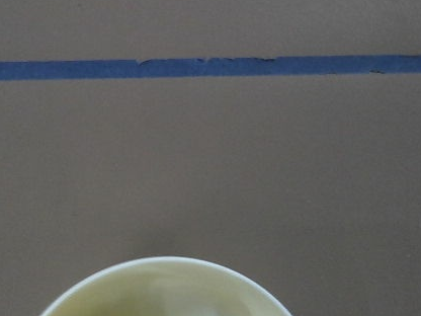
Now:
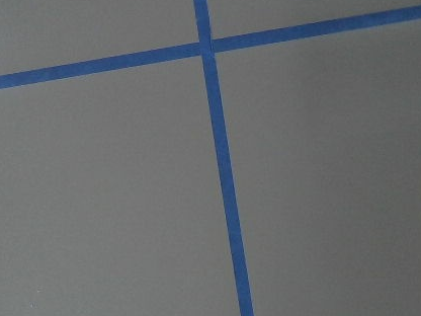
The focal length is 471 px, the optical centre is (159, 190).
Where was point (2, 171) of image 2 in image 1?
out of view
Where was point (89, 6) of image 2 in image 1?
out of view
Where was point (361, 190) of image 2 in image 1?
out of view
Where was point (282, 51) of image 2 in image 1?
out of view
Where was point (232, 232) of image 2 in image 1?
out of view
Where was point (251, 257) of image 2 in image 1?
out of view
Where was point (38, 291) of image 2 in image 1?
out of view
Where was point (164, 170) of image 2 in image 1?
out of view
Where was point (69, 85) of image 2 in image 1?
out of view
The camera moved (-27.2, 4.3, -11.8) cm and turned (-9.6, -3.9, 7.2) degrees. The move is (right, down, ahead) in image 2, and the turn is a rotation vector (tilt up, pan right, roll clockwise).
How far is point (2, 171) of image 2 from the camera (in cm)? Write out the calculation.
Match in image 1: out of view, so can't triangulate
Depth: about 36.3 cm
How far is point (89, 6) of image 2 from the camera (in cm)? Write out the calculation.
Match in image 1: out of view, so can't triangulate
Depth: about 35.5 cm
